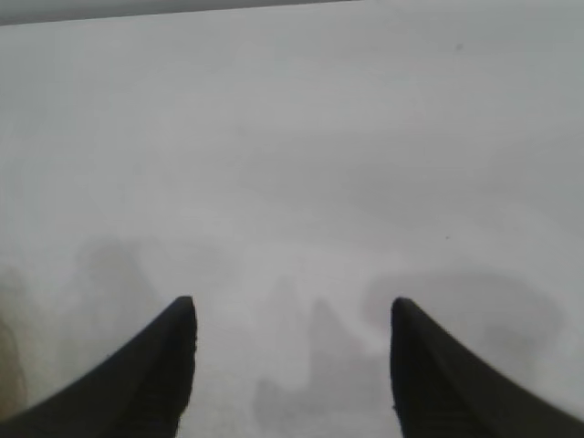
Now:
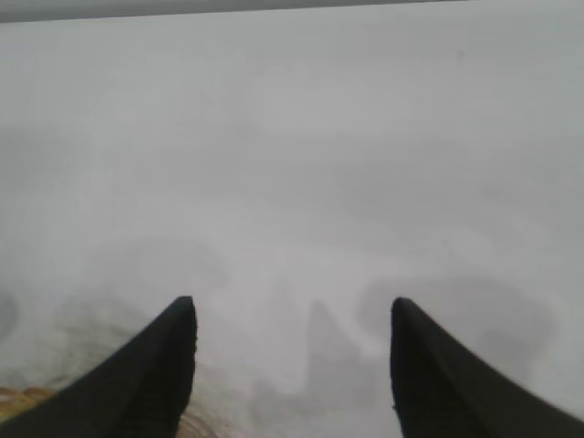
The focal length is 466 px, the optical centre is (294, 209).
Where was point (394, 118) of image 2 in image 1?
[394, 114]
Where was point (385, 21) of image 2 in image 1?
[383, 17]
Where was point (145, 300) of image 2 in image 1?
[147, 300]
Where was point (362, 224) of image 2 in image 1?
[363, 222]
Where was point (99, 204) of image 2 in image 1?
[100, 205]
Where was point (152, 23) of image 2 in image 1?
[150, 22]
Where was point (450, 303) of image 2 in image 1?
[452, 299]
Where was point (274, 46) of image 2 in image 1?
[272, 43]
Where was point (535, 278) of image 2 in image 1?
[536, 273]
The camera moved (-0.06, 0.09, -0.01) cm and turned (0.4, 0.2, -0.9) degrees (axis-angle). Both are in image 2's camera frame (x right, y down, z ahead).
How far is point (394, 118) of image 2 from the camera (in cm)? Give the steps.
In image 1: (394, 114)
Lens distortion: small
With the camera's turn undone = (394, 114) rotated by (-0.4, -0.2, 0.9) degrees = (394, 119)
Parallax in y = 119 - 118 = 1 px, too small to triangulate
Depth by eye ~ 29.3 cm
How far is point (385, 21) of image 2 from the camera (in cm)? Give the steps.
In image 1: (383, 17)
Lens distortion: small
With the camera's turn undone = (383, 17) rotated by (-0.4, -0.2, 0.9) degrees = (384, 22)
Parallax in x = 384 - 385 = -1 px, too small to triangulate
Depth by eye ~ 32.1 cm
